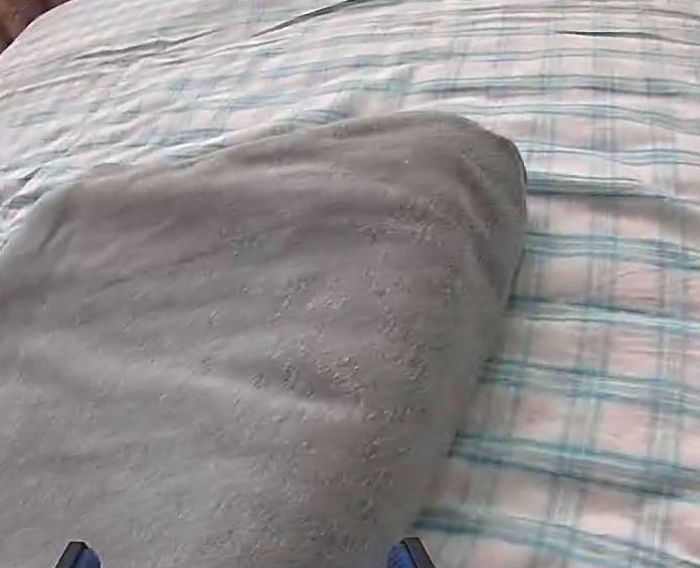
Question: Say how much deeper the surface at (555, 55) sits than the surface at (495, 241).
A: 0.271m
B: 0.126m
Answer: B

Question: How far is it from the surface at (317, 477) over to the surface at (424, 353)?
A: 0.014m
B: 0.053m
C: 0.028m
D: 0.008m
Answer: B

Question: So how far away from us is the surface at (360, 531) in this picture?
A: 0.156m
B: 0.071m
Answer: A

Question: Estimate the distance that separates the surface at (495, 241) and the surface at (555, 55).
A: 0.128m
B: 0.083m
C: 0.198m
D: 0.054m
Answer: C

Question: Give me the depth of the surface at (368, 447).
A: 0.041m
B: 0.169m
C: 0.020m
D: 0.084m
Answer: B

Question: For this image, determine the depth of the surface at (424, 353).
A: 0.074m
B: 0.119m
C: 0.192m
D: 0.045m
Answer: C

